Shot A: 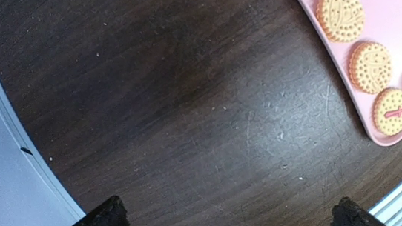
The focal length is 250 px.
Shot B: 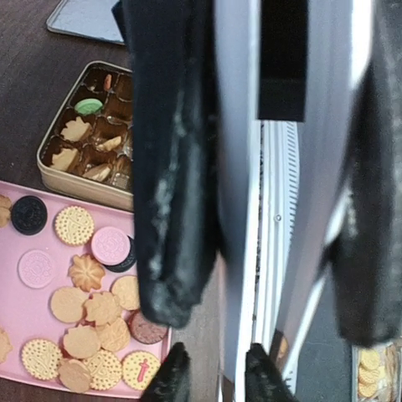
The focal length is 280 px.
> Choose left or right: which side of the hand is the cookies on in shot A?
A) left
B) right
B)
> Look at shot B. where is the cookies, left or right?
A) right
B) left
B)
